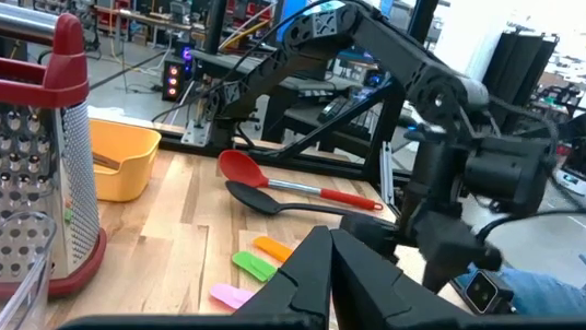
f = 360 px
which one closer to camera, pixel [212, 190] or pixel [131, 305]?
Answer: pixel [131, 305]
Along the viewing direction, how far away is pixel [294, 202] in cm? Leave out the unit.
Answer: 49.3
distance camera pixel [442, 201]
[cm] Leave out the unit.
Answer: 34.2
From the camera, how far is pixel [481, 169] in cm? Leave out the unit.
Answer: 32.5
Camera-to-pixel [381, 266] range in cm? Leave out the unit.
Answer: 7.7
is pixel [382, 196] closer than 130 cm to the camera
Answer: Yes.
